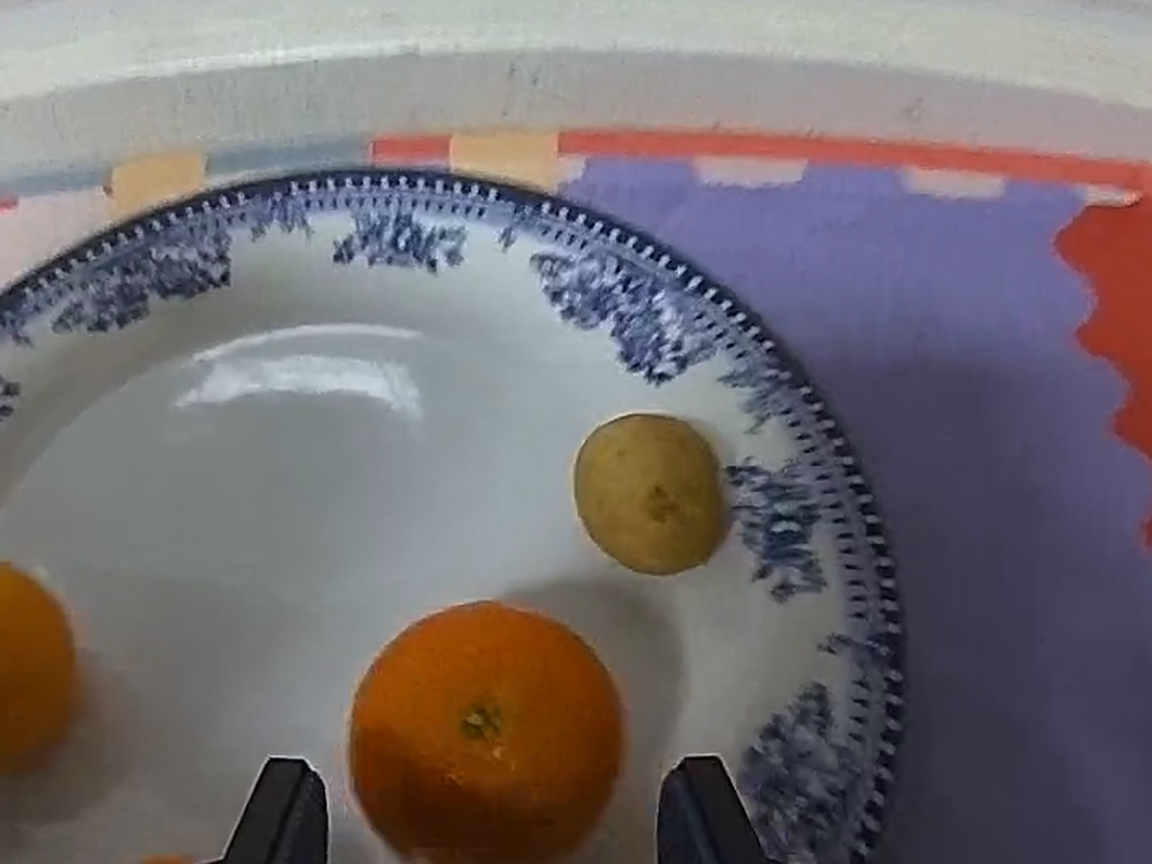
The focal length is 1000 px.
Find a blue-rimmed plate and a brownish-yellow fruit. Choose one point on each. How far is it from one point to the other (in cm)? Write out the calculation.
Blue-rimmed plate: pixel (275, 423), depth: about 20.3 cm
Brownish-yellow fruit: pixel (652, 504), depth: about 16.4 cm
Difference across the image: about 7.3 cm
Depth difference = 20.3 - 16.4 = 3.9 cm
Total distance = sqrt(difference across the image^2 + depth difference^2) = sqrt(7.3^2 + 3.9^2) = 8.3 cm
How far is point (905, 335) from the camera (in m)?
0.205
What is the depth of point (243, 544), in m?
0.190
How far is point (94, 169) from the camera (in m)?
0.237
